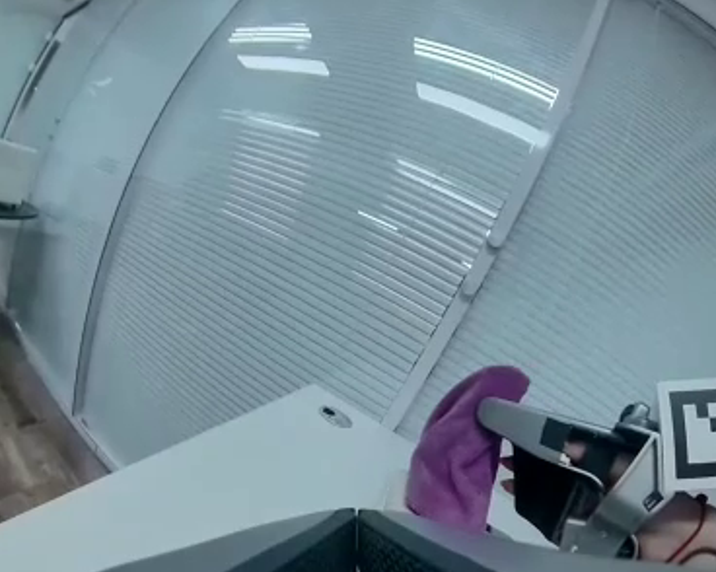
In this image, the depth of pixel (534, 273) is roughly 22.0 inches.
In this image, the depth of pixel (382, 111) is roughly 26.9 inches.
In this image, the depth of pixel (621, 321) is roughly 19.6 inches.
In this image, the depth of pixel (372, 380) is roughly 23.5 inches.
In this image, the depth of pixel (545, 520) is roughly 6.2 inches.
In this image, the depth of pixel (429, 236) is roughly 24.2 inches.
